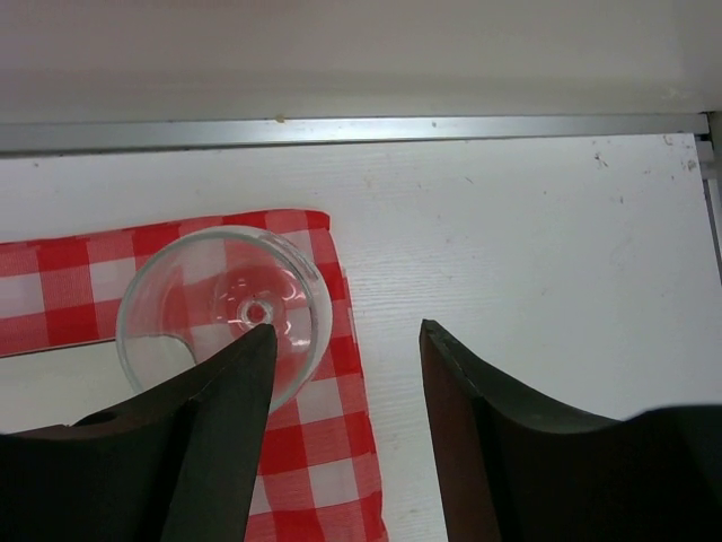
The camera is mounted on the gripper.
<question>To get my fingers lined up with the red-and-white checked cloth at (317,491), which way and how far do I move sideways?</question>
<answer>2.7 cm left.</answer>
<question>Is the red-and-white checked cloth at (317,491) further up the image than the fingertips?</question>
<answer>No.</answer>
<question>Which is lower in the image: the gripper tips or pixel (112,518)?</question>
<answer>Pixel (112,518).</answer>
